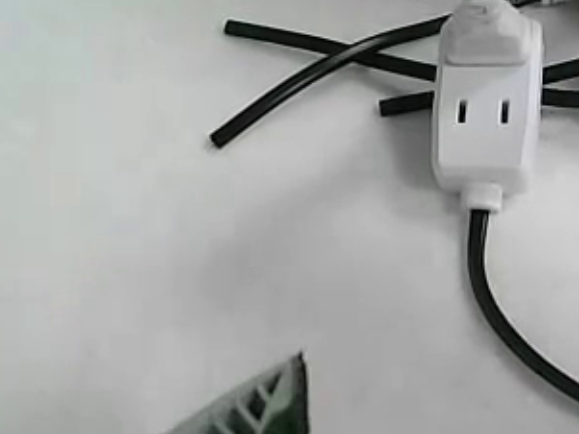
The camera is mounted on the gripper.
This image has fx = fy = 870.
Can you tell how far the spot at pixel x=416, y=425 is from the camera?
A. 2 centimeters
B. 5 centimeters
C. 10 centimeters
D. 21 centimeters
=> D.
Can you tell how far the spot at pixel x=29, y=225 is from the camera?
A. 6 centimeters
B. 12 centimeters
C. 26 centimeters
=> C.
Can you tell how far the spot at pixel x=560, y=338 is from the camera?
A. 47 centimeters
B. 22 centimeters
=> B.
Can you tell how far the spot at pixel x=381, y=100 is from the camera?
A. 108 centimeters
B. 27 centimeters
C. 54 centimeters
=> B.
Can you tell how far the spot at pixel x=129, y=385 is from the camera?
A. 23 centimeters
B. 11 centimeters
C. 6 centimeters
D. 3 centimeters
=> A.
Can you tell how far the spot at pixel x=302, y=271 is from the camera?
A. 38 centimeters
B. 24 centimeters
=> B.
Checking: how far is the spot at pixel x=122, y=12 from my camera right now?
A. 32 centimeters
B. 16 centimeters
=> A.
